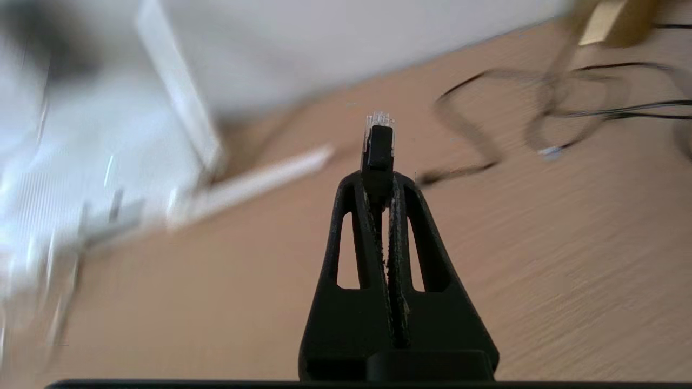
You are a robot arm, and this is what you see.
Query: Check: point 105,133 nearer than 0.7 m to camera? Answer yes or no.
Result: yes
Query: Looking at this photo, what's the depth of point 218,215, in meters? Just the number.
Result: 0.370
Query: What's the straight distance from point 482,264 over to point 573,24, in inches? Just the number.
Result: 15.2
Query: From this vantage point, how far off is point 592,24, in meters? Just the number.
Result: 0.445
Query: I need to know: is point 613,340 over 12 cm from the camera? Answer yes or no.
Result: yes
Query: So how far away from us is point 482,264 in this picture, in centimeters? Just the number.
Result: 30.2
